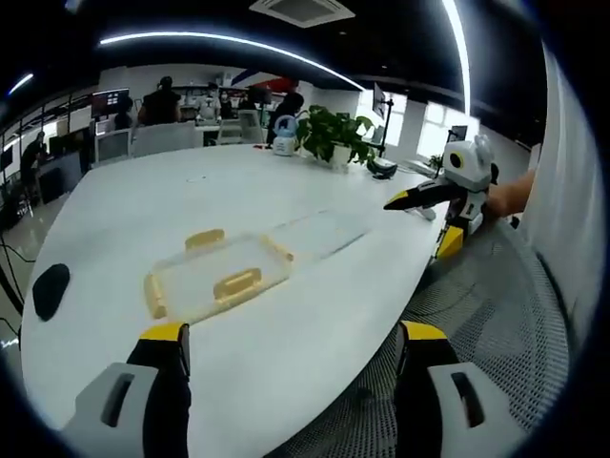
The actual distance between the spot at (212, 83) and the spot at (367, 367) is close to 5569 mm.
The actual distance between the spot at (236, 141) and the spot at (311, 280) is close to 3092 mm.
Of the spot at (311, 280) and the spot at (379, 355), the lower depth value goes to the spot at (379, 355).
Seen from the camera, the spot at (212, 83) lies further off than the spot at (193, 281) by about 3377 mm.
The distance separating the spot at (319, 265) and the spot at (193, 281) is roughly 176 mm.
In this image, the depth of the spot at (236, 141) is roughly 2799 mm.
